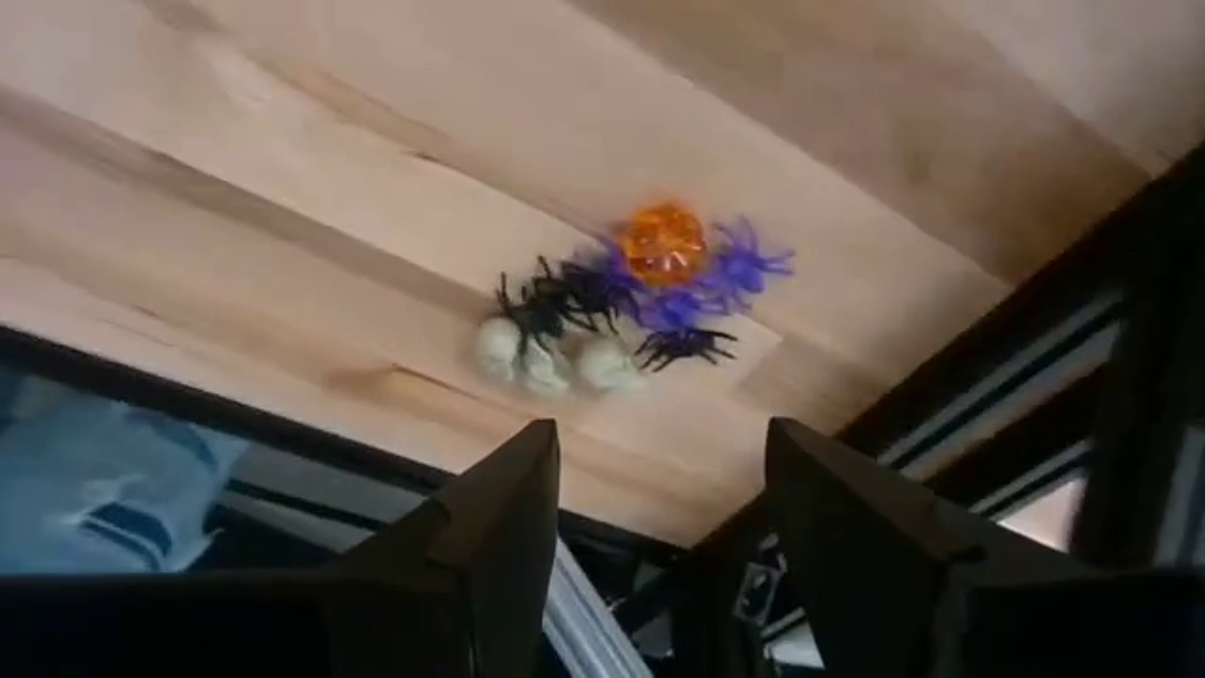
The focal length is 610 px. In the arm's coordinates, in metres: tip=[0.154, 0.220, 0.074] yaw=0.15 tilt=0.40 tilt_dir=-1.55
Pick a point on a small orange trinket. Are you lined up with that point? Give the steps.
Small orange trinket: pixel (659, 238)
Where the gripper would land: (669, 206)
Error right in the image: about -0.001 m
Error up in the image: about -0.008 m
Image right, in the arm's axes = (cos(yaw), sin(yaw)) = (cos(0.15), sin(0.15)) = (0.989, 0.149)
Image up, in the arm's axes = (-sin(yaw), cos(yaw)) = (-0.149, 0.989)
Move = error right * image right + error up * image up = -0.001 * (0.989, 0.149) + (-0.008) * (-0.149, 0.989) = (0.000, -0.008) m
Target = tip + move = (0.154, 0.220) + (0.000, -0.008) = (0.154, 0.212) m
Length of the move = sqrt(0.000^2 + (-0.008)^2) = 0.008 m
Lined up (within 0.02 m)? 0.008 < 0.02, so yes
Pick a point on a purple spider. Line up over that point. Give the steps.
Purple spider: pixel (735, 279)
Where the gripper would land: (669, 206)
Error right in the image: about 0.022 m
Error up in the image: about -0.024 m
Image right, in the arm's axes = (cos(yaw), sin(yaw)) = (cos(0.15), sin(0.15)) = (0.989, 0.149)
Image up, in the arm's axes = (-sin(yaw), cos(yaw)) = (-0.149, 0.989)
Move = error right * image right + error up * image up = 0.022 * (0.989, 0.149) + (-0.024) * (-0.149, 0.989) = (0.025, -0.020) m
Target = tip + move = (0.154, 0.220) + (0.025, -0.020) = (0.179, 0.200) m
Length of the move = sqrt(0.025^2 + (-0.020)^2) = 0.032 m
Lined up before moving (within 0.02 m)? 0.032 >= 0.02, so no
